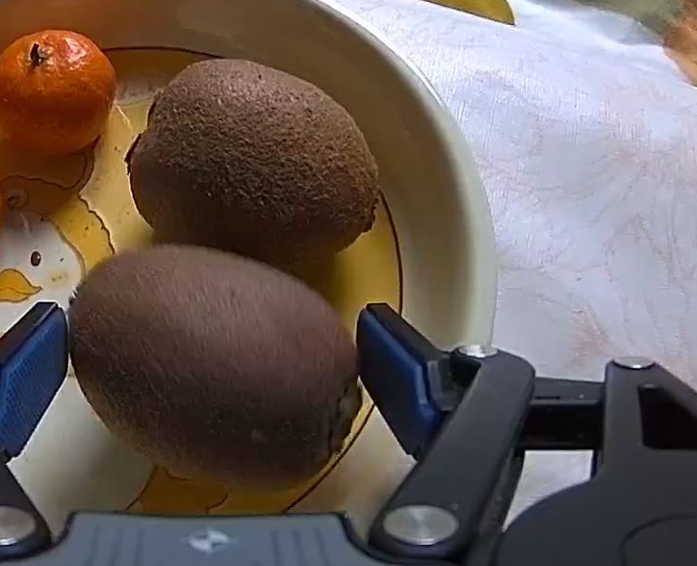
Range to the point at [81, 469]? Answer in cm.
The camera is 17.2 cm from the point at [81, 469].
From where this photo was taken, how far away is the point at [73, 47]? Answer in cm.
Somewhere near 18.7 cm.
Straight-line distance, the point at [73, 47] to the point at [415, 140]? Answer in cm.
Approximately 10.0 cm.
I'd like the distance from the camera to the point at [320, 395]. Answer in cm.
It's roughly 12.3 cm from the lens.
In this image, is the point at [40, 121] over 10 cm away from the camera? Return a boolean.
true
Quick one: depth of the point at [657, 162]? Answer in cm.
Estimated at 22.7 cm.
